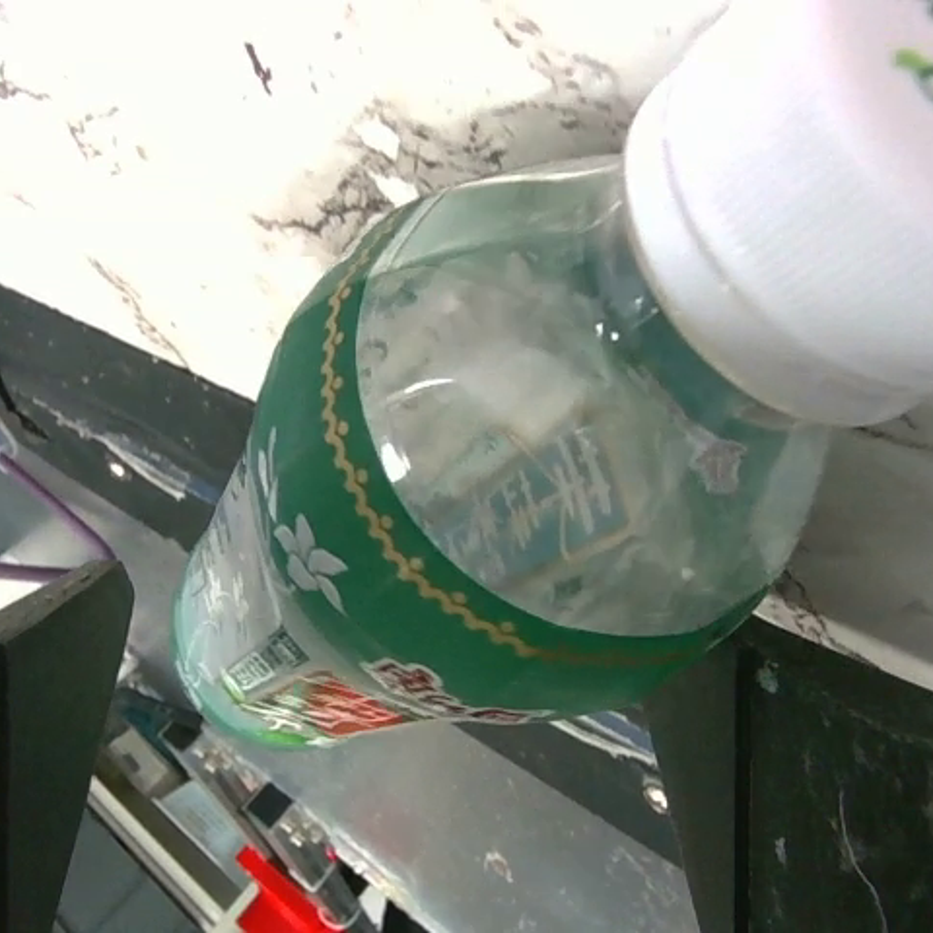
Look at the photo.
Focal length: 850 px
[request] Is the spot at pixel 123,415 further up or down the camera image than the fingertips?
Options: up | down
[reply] up
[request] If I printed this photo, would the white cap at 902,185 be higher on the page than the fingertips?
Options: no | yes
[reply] yes
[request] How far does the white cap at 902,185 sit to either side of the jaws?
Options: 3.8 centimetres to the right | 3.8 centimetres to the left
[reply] 3.8 centimetres to the right
